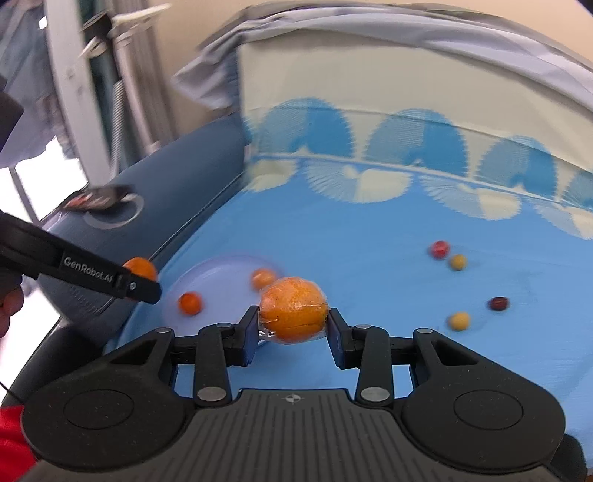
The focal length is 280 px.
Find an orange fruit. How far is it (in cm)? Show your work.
Location: (293, 307)
Opposite edges: (289, 342), (297, 277)
Span in pixels = sqrt((297 - 289)^2 + (342 - 277)^2) = 65 px
Actual span: about 3.2 cm
Depth = focal length * actual span / span in pixels = 280 * 3.2 / 65 = 13.8 cm
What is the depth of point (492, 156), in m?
0.540
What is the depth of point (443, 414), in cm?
4.5
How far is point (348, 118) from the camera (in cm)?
63.4
